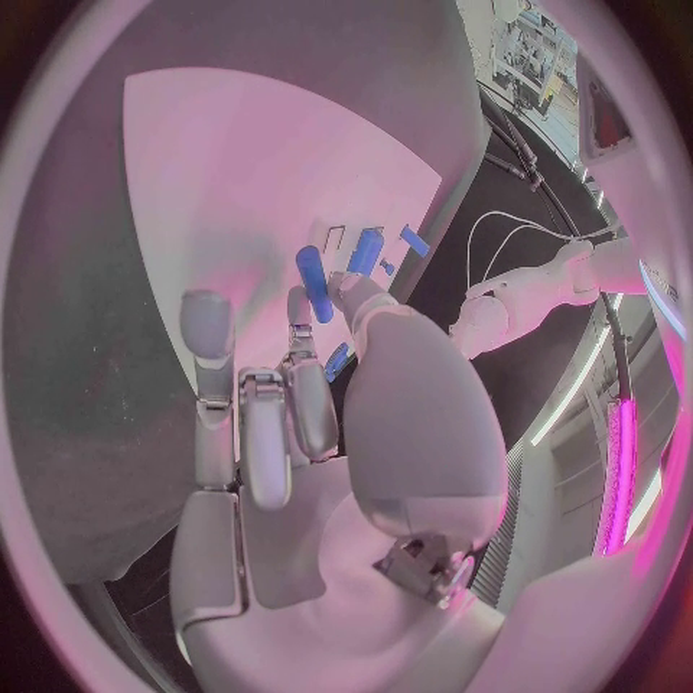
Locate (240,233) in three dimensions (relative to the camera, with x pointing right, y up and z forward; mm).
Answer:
(-54, 49, 91)

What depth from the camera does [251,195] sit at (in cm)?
8.3

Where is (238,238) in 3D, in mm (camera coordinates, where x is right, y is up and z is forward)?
(-55, 47, 93)

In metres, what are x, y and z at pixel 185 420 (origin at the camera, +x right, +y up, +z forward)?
(-0.144, -0.056, 0.145)

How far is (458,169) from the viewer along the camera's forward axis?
0.995 feet

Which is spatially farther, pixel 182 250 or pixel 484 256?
pixel 484 256

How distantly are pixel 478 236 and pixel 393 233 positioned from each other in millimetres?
562

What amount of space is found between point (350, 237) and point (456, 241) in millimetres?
648

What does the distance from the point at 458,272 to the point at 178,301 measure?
800mm

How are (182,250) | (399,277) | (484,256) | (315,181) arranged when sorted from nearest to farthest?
(182,250), (315,181), (399,277), (484,256)

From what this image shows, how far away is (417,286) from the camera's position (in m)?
0.76

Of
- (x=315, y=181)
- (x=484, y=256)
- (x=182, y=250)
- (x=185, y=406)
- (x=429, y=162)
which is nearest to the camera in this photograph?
(x=182, y=250)

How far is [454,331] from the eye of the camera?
361 mm

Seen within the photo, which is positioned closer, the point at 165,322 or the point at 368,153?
the point at 165,322

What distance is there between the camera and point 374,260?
0.17 metres

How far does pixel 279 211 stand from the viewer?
0.333 ft

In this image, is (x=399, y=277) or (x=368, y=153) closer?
(x=368, y=153)

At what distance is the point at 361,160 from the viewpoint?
12.1 centimetres

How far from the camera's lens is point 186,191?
5.8 centimetres

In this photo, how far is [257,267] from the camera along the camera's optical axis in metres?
0.12

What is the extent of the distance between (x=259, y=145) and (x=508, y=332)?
0.45 m

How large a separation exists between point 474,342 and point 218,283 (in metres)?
0.40

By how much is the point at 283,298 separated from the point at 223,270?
62 millimetres
